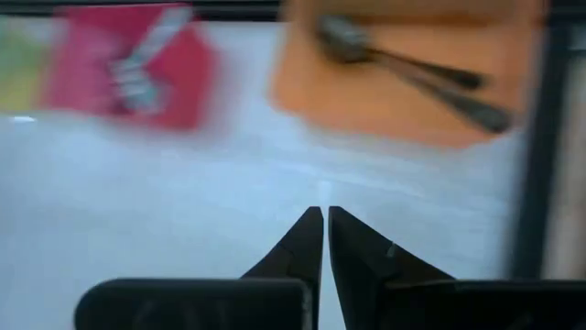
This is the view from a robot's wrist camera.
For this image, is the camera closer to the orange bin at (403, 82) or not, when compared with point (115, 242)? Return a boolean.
true
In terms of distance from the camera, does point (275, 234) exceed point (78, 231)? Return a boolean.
false
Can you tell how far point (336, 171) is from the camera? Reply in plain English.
Point (336, 171) sits about 291 mm away.
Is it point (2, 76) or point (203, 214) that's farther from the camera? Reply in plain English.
Looks like point (2, 76).
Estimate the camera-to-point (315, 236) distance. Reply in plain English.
The depth is 78 mm.
